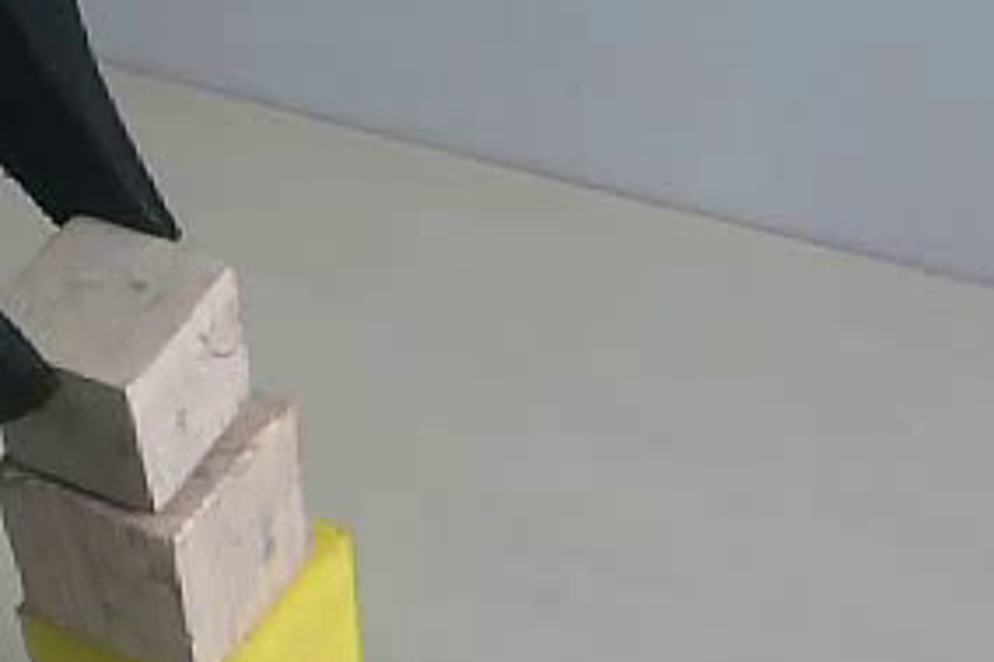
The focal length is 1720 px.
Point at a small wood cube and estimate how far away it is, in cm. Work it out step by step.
Position in the image: (134, 313)
Edges: (74, 482), (167, 243)
Size in the image = sqrt((167 - 74)**2 + (482 - 243)**2) = 256 px
True size ~ 5.4 cm
Depth = focal length * true size / size in the image = 1720 * 5.4 / 256 = 36.3 cm
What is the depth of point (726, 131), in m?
0.714
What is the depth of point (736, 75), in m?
0.695
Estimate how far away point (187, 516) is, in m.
0.364
